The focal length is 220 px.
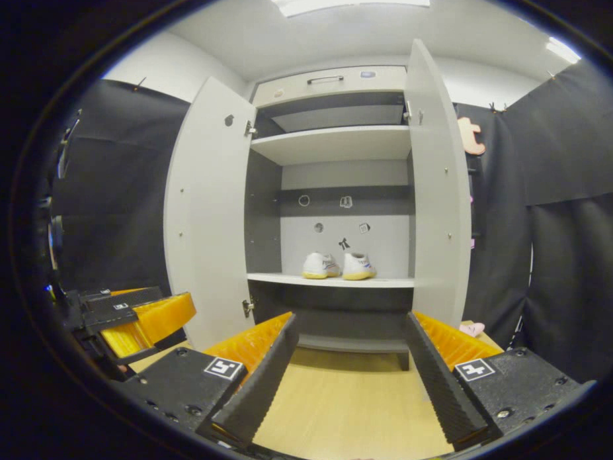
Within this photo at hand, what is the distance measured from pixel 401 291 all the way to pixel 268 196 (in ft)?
2.042

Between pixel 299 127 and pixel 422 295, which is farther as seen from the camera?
pixel 299 127

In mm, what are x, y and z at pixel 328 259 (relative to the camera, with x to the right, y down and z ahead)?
(62, 96, 611)

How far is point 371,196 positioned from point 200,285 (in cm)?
64.8

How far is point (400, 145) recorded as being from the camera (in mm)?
575

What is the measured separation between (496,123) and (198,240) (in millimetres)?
1608

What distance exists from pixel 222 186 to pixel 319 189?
417 millimetres

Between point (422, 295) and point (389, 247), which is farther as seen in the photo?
point (389, 247)

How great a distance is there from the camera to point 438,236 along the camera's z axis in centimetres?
27.7

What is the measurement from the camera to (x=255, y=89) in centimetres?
58.8

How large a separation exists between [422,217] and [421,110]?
25.5 centimetres

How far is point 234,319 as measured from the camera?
499mm

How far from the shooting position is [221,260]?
0.501 meters

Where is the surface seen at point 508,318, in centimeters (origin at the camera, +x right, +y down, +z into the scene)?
(106.5, 56.8, 65.2)

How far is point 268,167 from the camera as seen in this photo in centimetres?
74.8

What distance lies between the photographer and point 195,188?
0.420 meters

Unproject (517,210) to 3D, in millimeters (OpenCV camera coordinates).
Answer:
(1084, -133, 687)

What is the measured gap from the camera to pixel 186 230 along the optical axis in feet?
1.310

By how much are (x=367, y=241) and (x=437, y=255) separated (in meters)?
0.470

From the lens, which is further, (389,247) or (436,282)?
(389,247)

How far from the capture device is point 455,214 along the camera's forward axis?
0.208 metres

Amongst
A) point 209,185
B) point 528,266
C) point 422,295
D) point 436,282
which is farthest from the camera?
point 528,266

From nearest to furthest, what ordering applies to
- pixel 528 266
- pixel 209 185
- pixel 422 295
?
pixel 422 295 → pixel 209 185 → pixel 528 266
